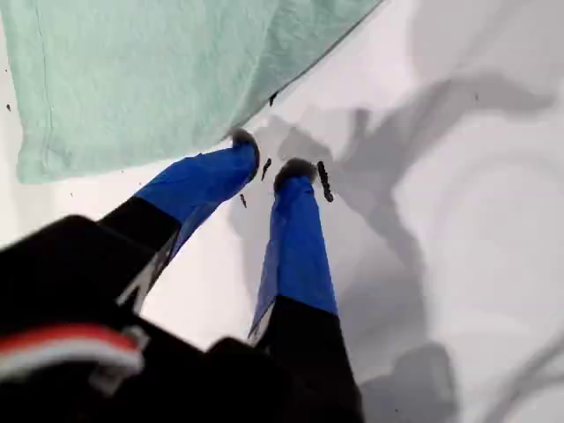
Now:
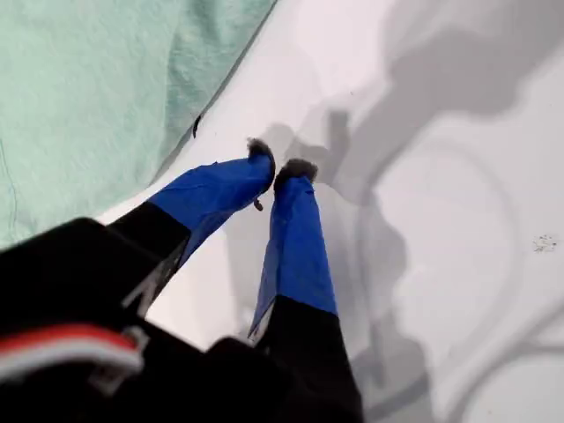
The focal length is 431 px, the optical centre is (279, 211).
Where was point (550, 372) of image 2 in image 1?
out of view
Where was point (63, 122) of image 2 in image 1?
[121, 55]
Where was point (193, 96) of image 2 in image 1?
[284, 67]
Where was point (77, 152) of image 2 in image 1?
[131, 93]
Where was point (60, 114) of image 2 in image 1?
[119, 46]
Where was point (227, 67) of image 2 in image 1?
[332, 42]
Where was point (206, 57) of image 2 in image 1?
[313, 27]
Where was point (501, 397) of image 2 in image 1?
out of view
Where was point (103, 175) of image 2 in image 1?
[155, 125]
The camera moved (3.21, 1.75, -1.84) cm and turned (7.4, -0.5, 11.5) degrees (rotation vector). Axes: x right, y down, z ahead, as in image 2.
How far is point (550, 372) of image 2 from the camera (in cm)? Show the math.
Match in image 1: out of view, so can't triangulate
Estimated depth ≈ 16.5 cm
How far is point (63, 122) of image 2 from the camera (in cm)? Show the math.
Match in image 1: (121, 55)
Lens distortion: small
Without the rotation = (121, 55) rotated by (-7.4, 0.5, -11.5) degrees = (109, 148)
Shift in x = 109 - 63 = 46 px
Pixels from centre = 109 - 279 = -170 px
Depth = (focal length · move right - pixels from centre · move ahead) / shift = (431 · 3.21 - (-170) · (-1.84)) / 46 = (1383.51 - 312.8) / 46 = 1070.71 / 46 = 23.3 cm
